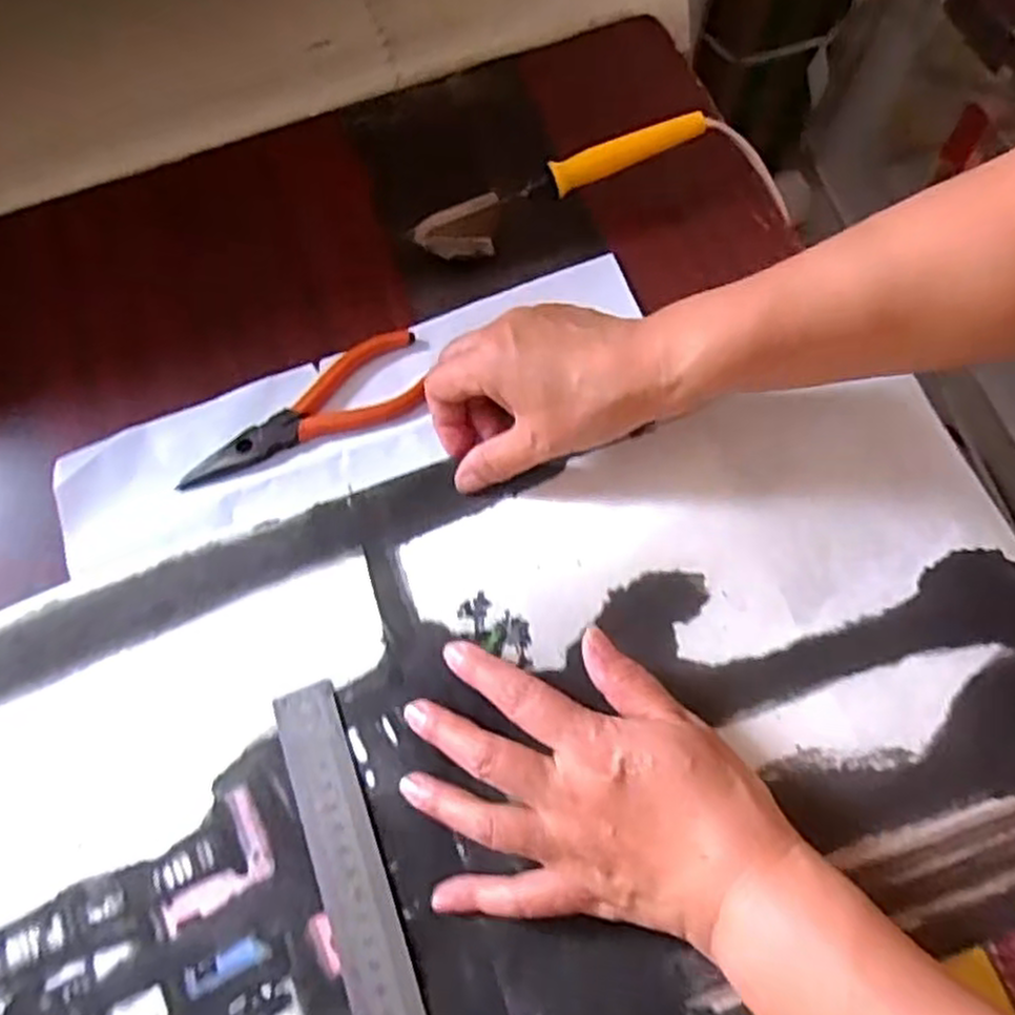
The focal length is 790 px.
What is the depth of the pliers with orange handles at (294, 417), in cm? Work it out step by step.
Edge pixels: (178, 483), (423, 384)
Physical span across the line of sight ~ 14.8 cm
Apparent span = sqrt((423 - 178)**2 + (483 - 384)**2) = 264 px
Distance = focal length * physical span / apparent span = 790 * 14.8 / 264 = 44.3 cm
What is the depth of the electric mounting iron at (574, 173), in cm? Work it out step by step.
Edge pixels: (425, 251), (707, 124)
Physical span across the line of sight ~ 18.2 cm
Apparent span = sqrt((707 - 425)**2 + (251 - 124)**2) = 309 px
Distance = focal length * physical span / apparent span = 790 * 18.2 / 309 = 46.5 cm
